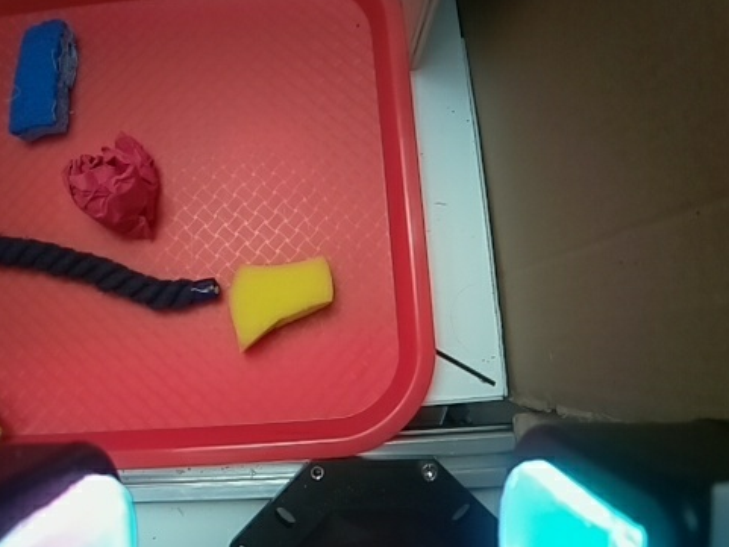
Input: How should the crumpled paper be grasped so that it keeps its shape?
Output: Close the gripper gently around it, using only light force to avoid crushing it further.
Input: Is the spot at (x=279, y=297) or is the spot at pixel (x=691, y=332) the farther one from the camera? Use a full sentence.
Output: Between the spot at (x=279, y=297) and the spot at pixel (x=691, y=332), the object deeper in the scene is the spot at (x=279, y=297).
Input: Does the red tray at (x=402, y=150) fall at a range of less than 50 cm from the camera? Reply YES or NO.
Output: YES.
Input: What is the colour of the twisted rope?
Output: Dark navy blue
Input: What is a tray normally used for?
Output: Holding and carrying items
